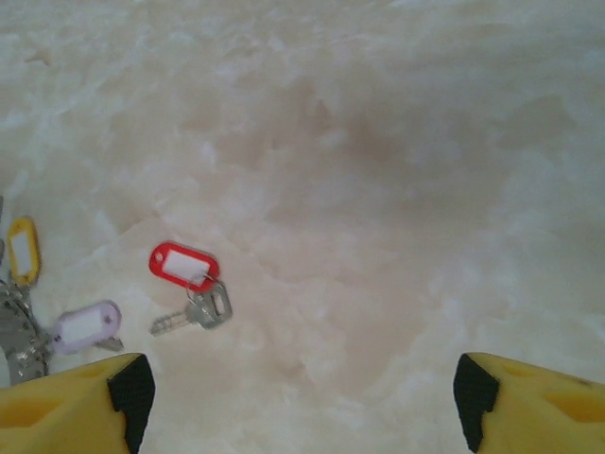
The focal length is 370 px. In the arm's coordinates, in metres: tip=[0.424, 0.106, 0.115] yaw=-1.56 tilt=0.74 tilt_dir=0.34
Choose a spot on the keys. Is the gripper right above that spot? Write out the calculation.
Keys: at (203, 306)
Where the gripper would land: (360, 345)
Error right in the picture ≈ -0.090 m
Error up in the picture ≈ 0.021 m
Picture right, in the arm's axes = (cos(yaw), sin(yaw)) = (cos(-1.56), sin(-1.56)) = (0.011, -1.000)
Picture up, in the arm's axes = (-sin(yaw), cos(yaw)) = (1.000, 0.011)
Move = error right × picture right + error up × picture up = -0.090 × (0.011, -1.000) + 0.021 × (1.000, 0.011) = (0.020, 0.090) m
Target = tip + move = (0.424, 0.106) + (0.020, 0.090) = (0.444, 0.196) m
Distance to move = √(0.020² + 0.090²) = 0.092 m
Lined up (within 0.02 m)? 0.092 ≥ 0.02, so no
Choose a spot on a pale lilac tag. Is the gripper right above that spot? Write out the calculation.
Pale lilac tag: at (86, 326)
Where the gripper would land: (360, 345)
Error right in the picture ≈ -0.173 m
Error up in the picture ≈ 0.009 m
Picture right, in the arm's axes = (cos(yaw), sin(yaw)) = (cos(-1.56), sin(-1.56)) = (0.011, -1.000)
Picture up, in the arm's axes = (-sin(yaw), cos(yaw)) = (1.000, 0.011)
Move = error right × picture right + error up × picture up = -0.173 × (0.011, -1.000) + 0.009 × (1.000, 0.011) = (0.007, 0.173) m
Target = tip + move = (0.424, 0.106) + (0.007, 0.173) = (0.431, 0.279) m
Distance to move = √(0.007² + 0.173²) = 0.173 m
Lined up (within 0.02 m)? 0.173 ≥ 0.02, so no
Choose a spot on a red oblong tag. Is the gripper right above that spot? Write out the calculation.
Red oblong tag: at (181, 266)
Where the gripper would land: (360, 345)
Error right in the picture ≈ -0.105 m
Error up in the picture ≈ 0.045 m
Picture right, in the arm's axes = (cos(yaw), sin(yaw)) = (cos(-1.56), sin(-1.56)) = (0.011, -1.000)
Picture up, in the arm's axes = (-sin(yaw), cos(yaw)) = (1.000, 0.011)
Move = error right × picture right + error up × picture up = -0.105 × (0.011, -1.000) + 0.045 × (1.000, 0.011) = (0.044, 0.105) m
Target = tip + move = (0.424, 0.106) + (0.044, 0.105) = (0.468, 0.211) m
Distance to move = √(0.044² + 0.105²) = 0.114 m
Lined up (within 0.02 m)? 0.114 ≥ 0.02, so no
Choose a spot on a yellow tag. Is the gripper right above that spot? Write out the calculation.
Yellow tag: at (21, 248)
Where the gripper would land: (360, 345)
Error right in the picture ≈ -0.235 m
Error up in the picture ≈ 0.063 m
Picture right, in the arm's axes = (cos(yaw), sin(yaw)) = (cos(-1.56), sin(-1.56)) = (0.011, -1.000)
Picture up, in the arm's axes = (-sin(yaw), cos(yaw)) = (1.000, 0.011)
Move = error right × picture right + error up × picture up = -0.235 × (0.011, -1.000) + 0.063 × (1.000, 0.011) = (0.060, 0.236) m
Target = tip + move = (0.424, 0.106) + (0.060, 0.236) = (0.484, 0.342) m
Distance to move = √(0.060² + 0.236²) = 0.244 m
Lined up (within 0.02 m)? 0.244 ≥ 0.02, so no
